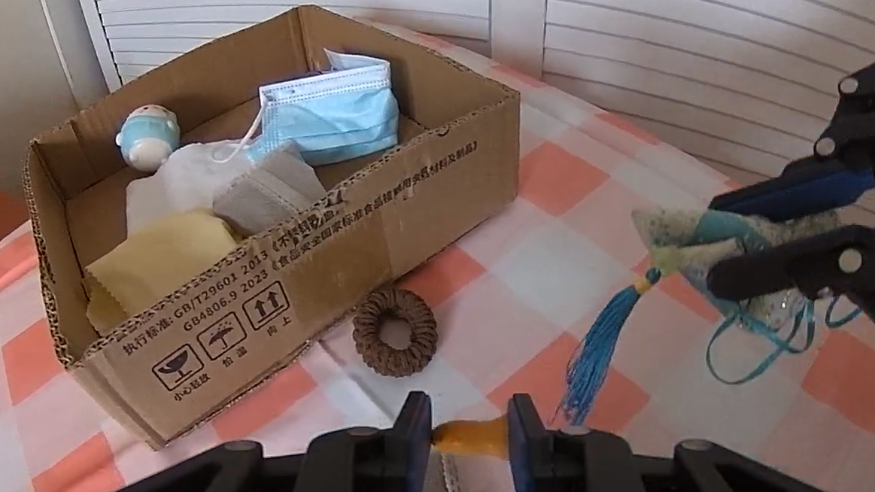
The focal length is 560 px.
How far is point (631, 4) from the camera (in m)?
0.41
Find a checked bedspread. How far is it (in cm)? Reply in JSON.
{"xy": [553, 189], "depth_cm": 35.0}
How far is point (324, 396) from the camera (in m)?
0.26
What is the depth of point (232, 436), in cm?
24.0
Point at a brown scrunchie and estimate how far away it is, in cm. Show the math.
Position in the image: (396, 329)
Opposite edges: (364, 298), (426, 365)
Size in the image = √((426 - 364)² + (365 - 298)²) = 91 px
True size ≈ 4.5 cm
Depth = focal length × true size / size in the image = 560 × 4.5 / 91 = 27.7 cm
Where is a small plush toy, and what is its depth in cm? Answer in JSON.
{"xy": [148, 135], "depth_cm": 33.1}
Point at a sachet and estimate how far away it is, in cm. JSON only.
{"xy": [673, 235], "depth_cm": 17.6}
